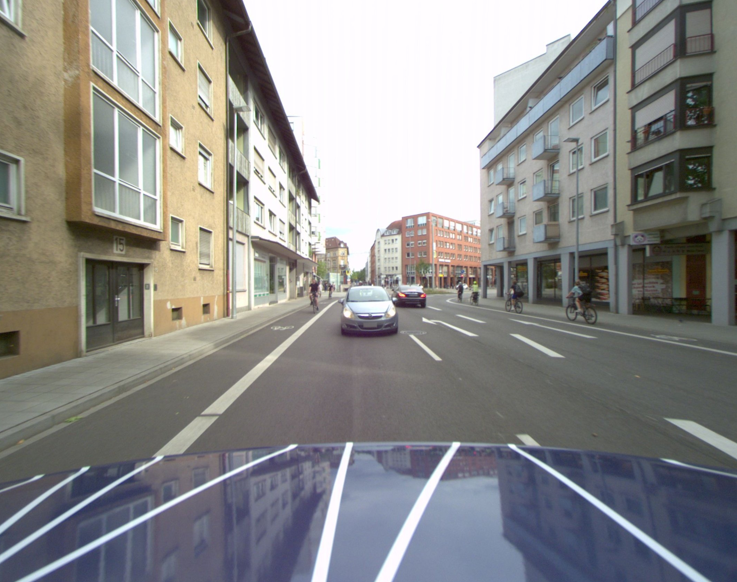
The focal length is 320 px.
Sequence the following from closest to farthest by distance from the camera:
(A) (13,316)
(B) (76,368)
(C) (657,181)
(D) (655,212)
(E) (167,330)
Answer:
(A) (13,316), (B) (76,368), (E) (167,330), (D) (655,212), (C) (657,181)

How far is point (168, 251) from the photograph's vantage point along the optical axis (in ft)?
28.5

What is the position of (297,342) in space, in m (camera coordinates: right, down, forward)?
(-2.06, 1.46, 8.89)

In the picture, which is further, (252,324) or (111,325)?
(252,324)

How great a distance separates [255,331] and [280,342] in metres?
2.30

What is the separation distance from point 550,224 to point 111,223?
2214cm

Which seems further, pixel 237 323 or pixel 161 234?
pixel 237 323

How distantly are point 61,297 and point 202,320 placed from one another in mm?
5483

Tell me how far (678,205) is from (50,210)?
1883 centimetres

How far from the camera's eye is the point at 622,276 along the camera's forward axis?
52.6 feet

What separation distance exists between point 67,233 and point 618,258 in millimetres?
20833

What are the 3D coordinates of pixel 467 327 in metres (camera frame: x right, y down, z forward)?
(3.72, 1.39, 12.35)

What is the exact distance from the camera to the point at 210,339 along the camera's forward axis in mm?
8798

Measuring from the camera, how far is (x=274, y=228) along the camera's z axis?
869 inches

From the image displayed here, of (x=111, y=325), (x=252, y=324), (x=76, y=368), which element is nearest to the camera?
(x=76, y=368)

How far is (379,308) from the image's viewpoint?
1018 cm

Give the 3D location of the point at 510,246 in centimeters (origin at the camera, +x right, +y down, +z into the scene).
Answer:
(1169, -376, 2710)

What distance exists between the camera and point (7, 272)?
14.8 feet

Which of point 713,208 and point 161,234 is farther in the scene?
point 713,208

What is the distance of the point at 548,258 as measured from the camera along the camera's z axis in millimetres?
21953

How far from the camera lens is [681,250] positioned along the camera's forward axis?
15011 millimetres

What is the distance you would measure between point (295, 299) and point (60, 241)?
2369 centimetres

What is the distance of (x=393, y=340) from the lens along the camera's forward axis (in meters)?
9.45
